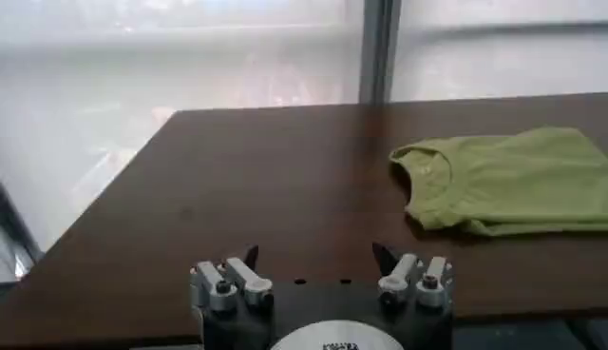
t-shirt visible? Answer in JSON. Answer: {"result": true}
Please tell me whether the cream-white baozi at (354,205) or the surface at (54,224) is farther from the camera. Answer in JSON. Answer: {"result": null}
